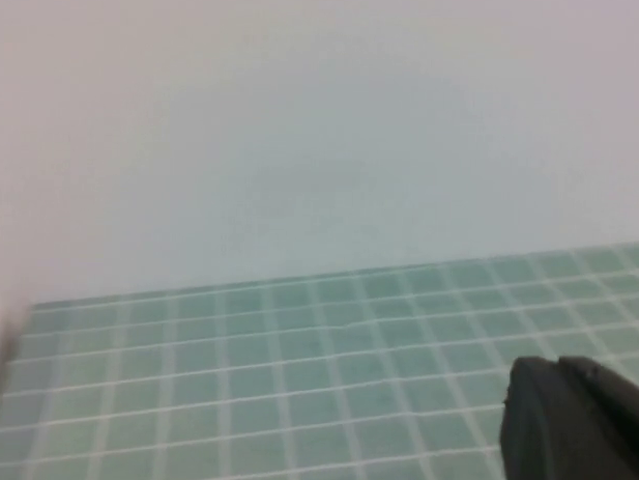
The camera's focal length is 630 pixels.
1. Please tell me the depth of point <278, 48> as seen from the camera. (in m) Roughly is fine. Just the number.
0.56
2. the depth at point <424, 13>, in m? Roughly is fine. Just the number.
0.56
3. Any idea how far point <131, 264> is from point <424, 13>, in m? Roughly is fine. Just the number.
0.38
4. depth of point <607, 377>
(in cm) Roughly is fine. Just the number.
10
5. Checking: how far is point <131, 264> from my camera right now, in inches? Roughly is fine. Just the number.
26
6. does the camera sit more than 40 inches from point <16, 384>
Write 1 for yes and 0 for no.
0
